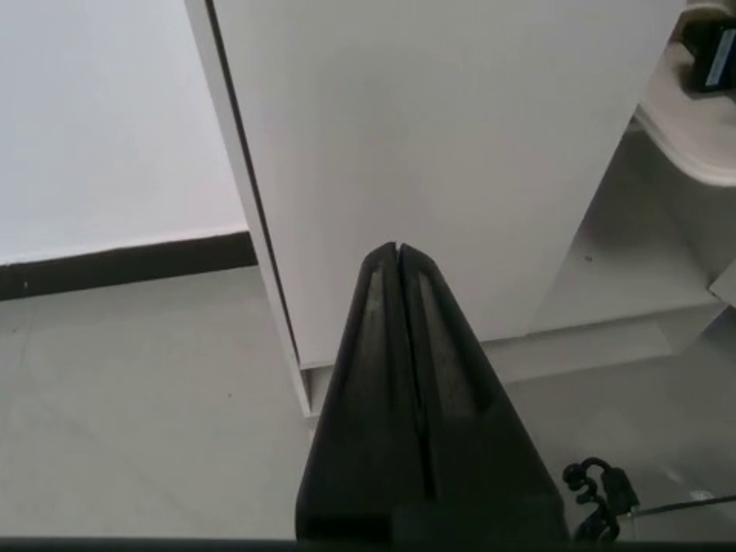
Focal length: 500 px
**Question:** Determine whether the point at (479, 272) or the point at (336, 244) is closer to the camera. Tell me briefly.
**Answer:** The point at (336, 244), it seems.

**Question:** Find the depth of the point at (623, 488). [metres] Tell me briefly.
**Answer:** Roughly 0.522 m from the viewpoint.

**Question:** If I drew a straight line from the point at (178, 190) to the point at (479, 272), how long would it be, in metres? Tell me briefly.
**Answer:** Around 0.370 m.

**Question:** How far is the point at (83, 259) from where the picture was taken, in metres? Answer in a sentence.
**Answer:** The depth is 0.621 m.

